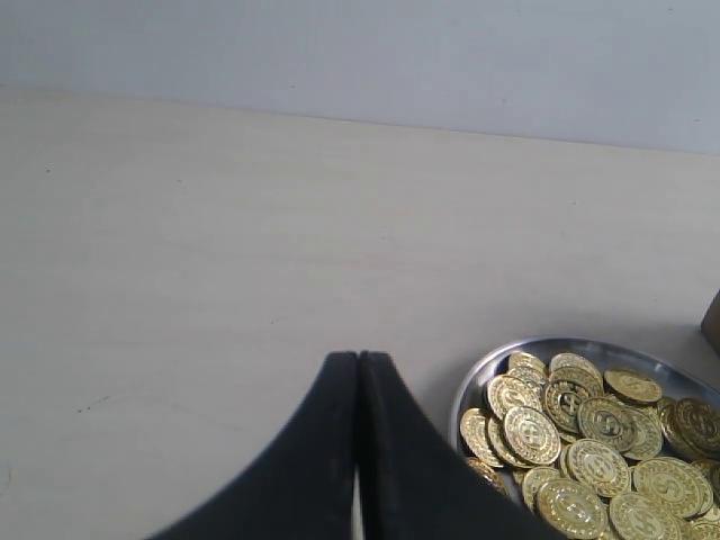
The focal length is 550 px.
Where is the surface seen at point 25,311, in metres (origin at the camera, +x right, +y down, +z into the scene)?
(-0.217, 0.043, 0.364)

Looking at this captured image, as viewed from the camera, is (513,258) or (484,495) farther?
(513,258)

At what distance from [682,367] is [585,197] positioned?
0.24 metres

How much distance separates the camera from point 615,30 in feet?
2.05

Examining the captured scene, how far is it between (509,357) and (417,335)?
0.06 m

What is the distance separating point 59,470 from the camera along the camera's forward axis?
0.916 ft

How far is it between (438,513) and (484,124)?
2.189 feet

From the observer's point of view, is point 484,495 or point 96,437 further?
point 96,437

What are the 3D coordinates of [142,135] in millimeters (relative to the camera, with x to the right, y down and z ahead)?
(-226, -115, 585)

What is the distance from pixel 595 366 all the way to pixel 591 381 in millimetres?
19

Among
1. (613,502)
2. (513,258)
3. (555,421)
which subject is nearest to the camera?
(613,502)

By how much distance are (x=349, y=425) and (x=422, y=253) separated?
38.5 cm

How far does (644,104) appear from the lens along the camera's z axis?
0.68 meters

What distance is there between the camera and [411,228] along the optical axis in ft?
1.63

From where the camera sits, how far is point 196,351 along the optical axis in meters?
0.35

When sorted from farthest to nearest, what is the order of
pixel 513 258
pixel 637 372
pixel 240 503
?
pixel 513 258, pixel 637 372, pixel 240 503

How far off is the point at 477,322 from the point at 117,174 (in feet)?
1.15

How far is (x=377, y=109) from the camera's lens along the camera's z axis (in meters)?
0.67

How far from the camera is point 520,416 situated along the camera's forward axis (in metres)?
0.32

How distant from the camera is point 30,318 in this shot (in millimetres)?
359

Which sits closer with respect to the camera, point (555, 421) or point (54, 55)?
point (555, 421)

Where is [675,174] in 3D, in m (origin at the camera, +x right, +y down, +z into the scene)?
(0.374, -0.082, 0.659)

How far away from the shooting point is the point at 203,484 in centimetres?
28.2
